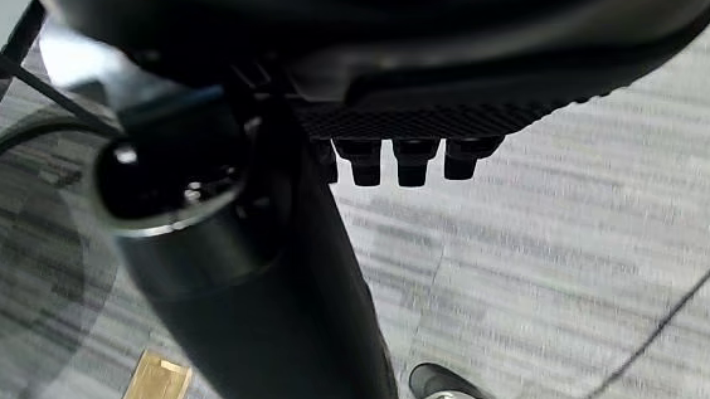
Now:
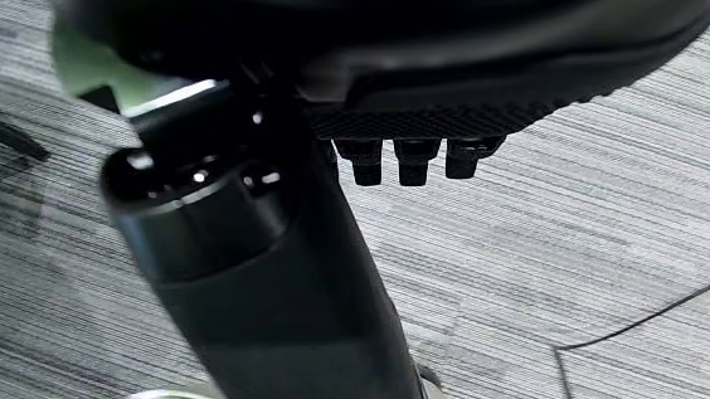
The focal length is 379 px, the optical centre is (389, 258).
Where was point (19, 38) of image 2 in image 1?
hidden
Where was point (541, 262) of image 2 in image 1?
[520, 197]
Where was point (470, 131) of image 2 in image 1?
on the gripper
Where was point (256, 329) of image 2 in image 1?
on the gripper
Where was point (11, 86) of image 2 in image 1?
hidden
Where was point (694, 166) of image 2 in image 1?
[688, 96]
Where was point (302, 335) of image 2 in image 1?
on the gripper
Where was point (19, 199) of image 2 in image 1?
hidden
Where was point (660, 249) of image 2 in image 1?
[649, 179]
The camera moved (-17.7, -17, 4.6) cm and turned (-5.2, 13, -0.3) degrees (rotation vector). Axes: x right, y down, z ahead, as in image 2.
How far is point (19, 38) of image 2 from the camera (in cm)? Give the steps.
Same point in image 1: hidden, so can't triangulate
Depth by eye: about 70.9 cm
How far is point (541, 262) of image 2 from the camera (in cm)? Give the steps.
Same point in image 1: (520, 197)
Lens distortion: small
With the camera's turn undone = (520, 197) rotated by (5.2, -13, 0.3) degrees = (431, 165)
Shift in x = 431 - 541 = -110 px
Pixels from centre = 431 - 389 = 42 px
Depth = (focal length * move right - pixels from centre * move ahead) / shift = (379 * (-17.7) - 42 * 4.6) / (-110) = (-6708.3 - 193.2) / (-110) = -6901.5 / (-110) = 62.7 cm
